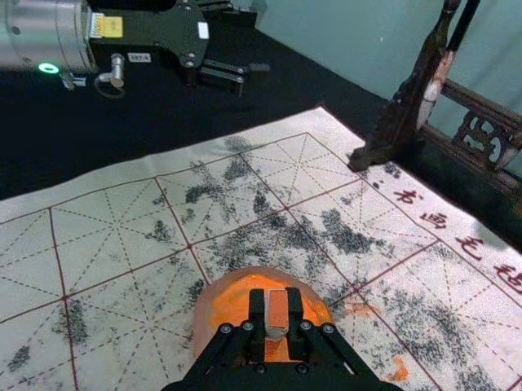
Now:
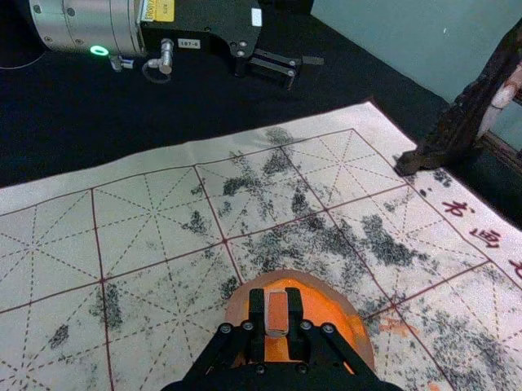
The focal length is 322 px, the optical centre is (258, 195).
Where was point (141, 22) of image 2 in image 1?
[90, 38]
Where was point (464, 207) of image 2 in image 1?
[413, 195]
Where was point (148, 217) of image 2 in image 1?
[111, 231]
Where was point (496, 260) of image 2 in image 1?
[444, 239]
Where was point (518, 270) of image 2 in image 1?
[464, 246]
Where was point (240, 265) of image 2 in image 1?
[206, 268]
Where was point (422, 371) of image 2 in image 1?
[386, 347]
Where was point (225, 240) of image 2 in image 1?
[190, 245]
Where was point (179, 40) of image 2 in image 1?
[130, 54]
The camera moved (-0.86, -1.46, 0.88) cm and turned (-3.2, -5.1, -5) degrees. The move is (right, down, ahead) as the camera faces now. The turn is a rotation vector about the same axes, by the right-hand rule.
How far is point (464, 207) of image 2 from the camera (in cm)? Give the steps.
Same point in image 1: (413, 195)
Lens distortion: small
Without the rotation = (413, 195) rotated by (3.2, 5.1, 5) degrees = (450, 192)
Parallax in y = 192 - 207 = -15 px
Pixels from centre = 192 - 195 = -3 px
Depth = (focal length * move down - pixels from centre * move ahead) / parallax = (322 * (-1.46) - (-3) * 0.88) / (-15) = (-470.12 - (-2.64)) / (-15) = -467.48 / (-15) = 31.2 cm
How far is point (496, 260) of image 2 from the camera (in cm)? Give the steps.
Same point in image 1: (444, 239)
Lens distortion: small
Without the rotation = (444, 239) rotated by (3.2, 5.1, 5) degrees = (479, 241)
Parallax in y = 241 - 260 = -19 px
Pixels from centre = 241 - 195 = 46 px
Depth = (focal length * move down - pixels from centre * move ahead) / parallax = (322 * (-1.46) - 46 * 0.88) / (-19) = (-470.12 - 40.48) / (-19) = -510.6 / (-19) = 26.9 cm
